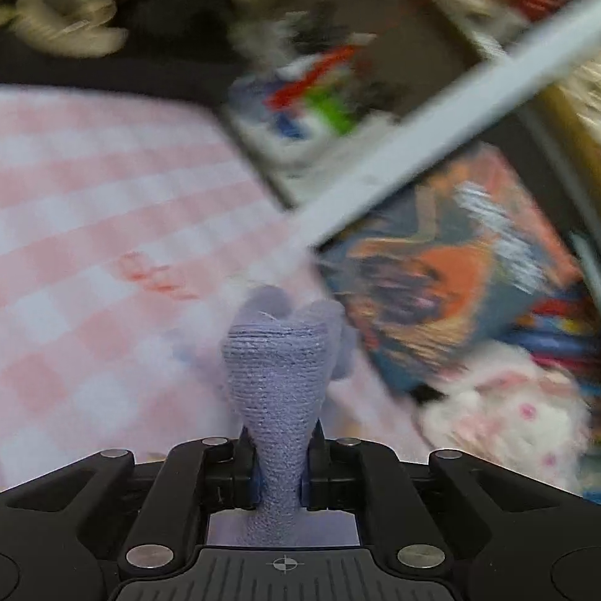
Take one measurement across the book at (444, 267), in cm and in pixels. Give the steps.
Real size ≈ 17.1 cm
Edge pixels: (395, 194), (491, 337)
Size in the image = sqrt((491 - 395)^2 + (337 - 194)^2) = 172 px
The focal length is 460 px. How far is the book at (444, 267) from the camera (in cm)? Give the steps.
Depth = focal length * real size / size in the image = 460 * 17.1 / 172 = 45.7 cm
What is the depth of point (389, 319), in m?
0.45
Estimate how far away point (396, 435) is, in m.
0.42
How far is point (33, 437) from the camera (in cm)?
16.7
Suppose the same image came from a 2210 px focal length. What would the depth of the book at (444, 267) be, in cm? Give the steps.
Depth = focal length * real size / size in the image = 2210 * 17.1 / 172 = 219.7 cm
